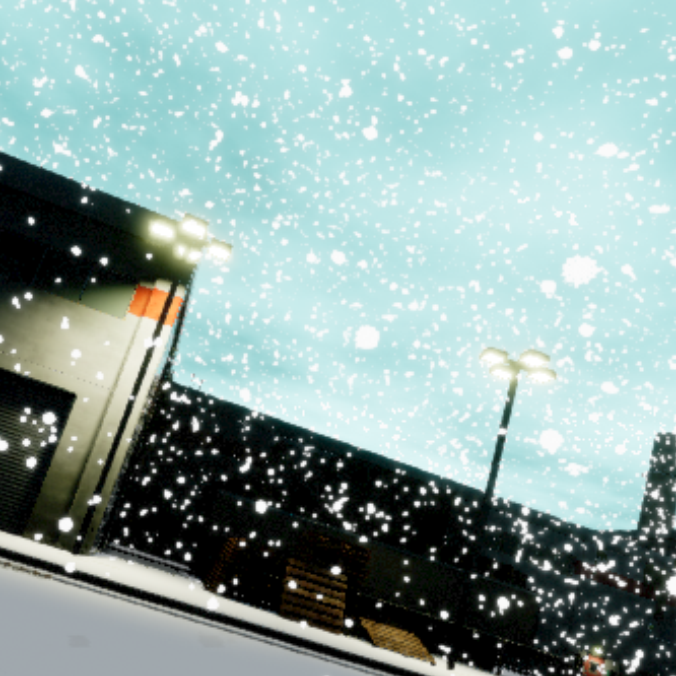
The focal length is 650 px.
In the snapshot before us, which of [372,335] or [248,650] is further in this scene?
[248,650]

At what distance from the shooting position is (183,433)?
40869mm

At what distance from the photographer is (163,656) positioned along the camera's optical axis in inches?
288

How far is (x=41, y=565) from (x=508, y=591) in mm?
22469

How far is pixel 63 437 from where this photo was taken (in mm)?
18603

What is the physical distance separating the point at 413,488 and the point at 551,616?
66.5ft

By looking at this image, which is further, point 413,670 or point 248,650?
point 413,670

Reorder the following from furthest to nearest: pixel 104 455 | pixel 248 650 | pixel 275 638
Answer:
pixel 104 455, pixel 275 638, pixel 248 650

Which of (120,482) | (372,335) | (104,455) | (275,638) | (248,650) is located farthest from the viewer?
(120,482)

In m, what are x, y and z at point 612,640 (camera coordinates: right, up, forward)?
(19.33, -21.92, 46.32)

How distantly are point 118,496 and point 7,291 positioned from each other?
12667 millimetres

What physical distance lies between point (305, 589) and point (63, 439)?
337 inches

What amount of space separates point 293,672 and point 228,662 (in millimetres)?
1447

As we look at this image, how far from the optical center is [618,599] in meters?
47.4

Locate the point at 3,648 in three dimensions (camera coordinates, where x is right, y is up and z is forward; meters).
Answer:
(-3.01, -2.79, 5.25)

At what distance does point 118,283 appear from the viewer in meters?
20.6

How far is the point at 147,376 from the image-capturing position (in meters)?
19.7

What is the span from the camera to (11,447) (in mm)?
18319

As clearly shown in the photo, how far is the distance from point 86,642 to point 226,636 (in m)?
5.26

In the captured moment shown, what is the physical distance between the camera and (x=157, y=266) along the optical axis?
69.1 feet

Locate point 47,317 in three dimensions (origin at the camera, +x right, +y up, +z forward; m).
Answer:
(-9.06, 0.53, 19.49)

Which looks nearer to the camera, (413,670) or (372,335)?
(372,335)

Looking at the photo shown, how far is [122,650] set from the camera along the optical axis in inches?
271
